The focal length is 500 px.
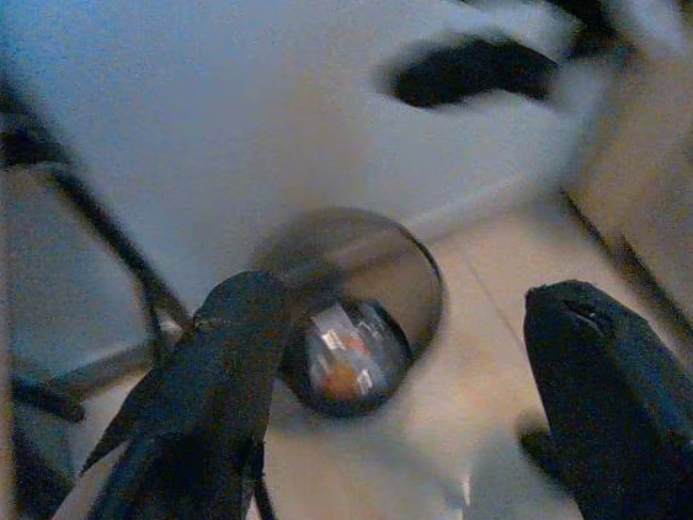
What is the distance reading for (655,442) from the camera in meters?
0.060

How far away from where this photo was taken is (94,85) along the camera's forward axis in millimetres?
416

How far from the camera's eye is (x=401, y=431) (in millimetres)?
822

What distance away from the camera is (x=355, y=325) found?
0.832m

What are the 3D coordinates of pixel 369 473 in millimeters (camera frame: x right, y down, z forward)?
(38, 345, 801)

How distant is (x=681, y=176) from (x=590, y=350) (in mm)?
853

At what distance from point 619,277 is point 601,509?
0.967m

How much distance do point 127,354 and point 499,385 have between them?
613 mm

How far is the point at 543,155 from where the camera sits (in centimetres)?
89.6

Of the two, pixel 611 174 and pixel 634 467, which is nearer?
pixel 634 467

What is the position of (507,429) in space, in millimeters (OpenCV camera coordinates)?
(270, 284, 822)

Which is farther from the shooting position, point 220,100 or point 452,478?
point 452,478

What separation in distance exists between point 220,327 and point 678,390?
0.213 ft

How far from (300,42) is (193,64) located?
0.103 meters

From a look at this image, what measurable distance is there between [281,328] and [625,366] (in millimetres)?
60

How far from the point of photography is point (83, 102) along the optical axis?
422 mm

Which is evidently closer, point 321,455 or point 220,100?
point 220,100

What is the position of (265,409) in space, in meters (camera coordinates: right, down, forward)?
(-0.014, 0.026, 0.088)

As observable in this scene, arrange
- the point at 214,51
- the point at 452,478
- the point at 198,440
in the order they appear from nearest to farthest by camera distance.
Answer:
1. the point at 198,440
2. the point at 214,51
3. the point at 452,478

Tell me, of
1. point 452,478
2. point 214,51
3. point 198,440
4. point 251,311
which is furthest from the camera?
point 452,478

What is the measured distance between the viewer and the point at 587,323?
0.253 ft

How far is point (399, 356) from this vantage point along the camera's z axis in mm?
814

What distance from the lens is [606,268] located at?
92.3 cm
